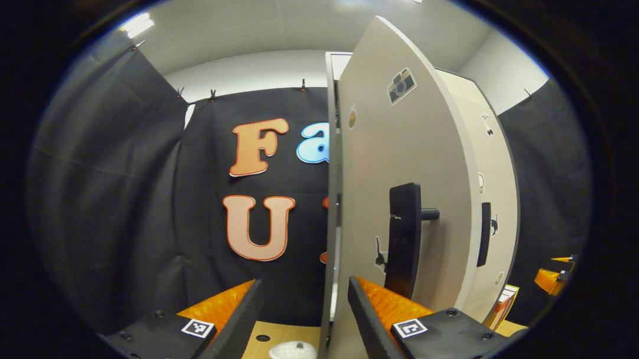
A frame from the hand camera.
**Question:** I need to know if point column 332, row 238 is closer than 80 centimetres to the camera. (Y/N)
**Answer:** Y

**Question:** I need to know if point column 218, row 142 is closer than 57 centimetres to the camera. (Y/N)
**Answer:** N

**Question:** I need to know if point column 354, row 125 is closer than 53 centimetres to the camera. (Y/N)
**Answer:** Y

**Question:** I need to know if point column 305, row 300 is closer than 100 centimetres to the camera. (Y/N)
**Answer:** Y

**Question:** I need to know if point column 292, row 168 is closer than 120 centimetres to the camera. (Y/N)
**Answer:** Y

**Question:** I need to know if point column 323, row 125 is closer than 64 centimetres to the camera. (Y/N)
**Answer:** N

